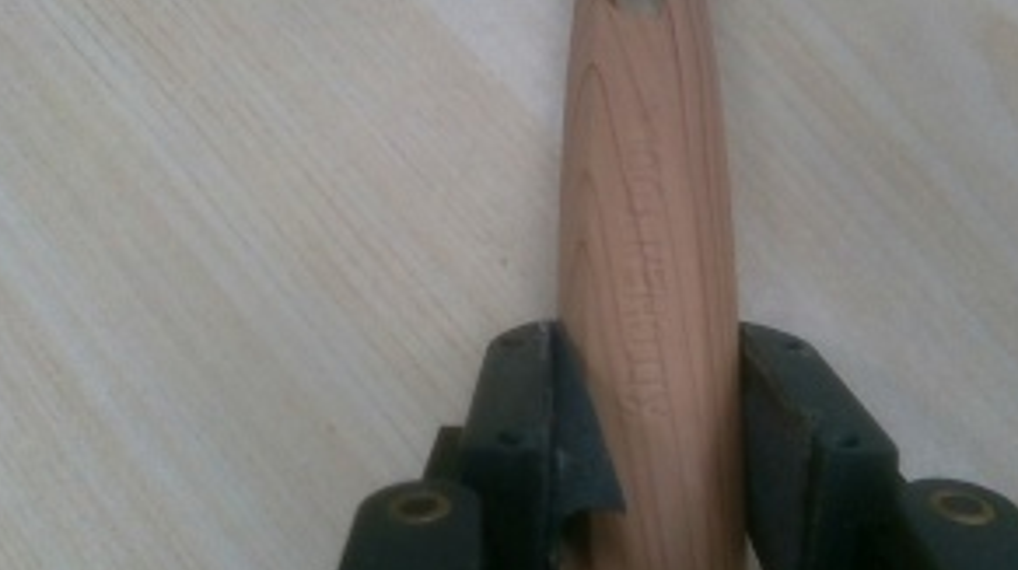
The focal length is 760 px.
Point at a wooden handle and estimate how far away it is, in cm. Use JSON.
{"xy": [648, 305], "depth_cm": 8.5}
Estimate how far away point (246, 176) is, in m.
0.125
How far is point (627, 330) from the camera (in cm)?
8.5
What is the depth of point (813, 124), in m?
0.121
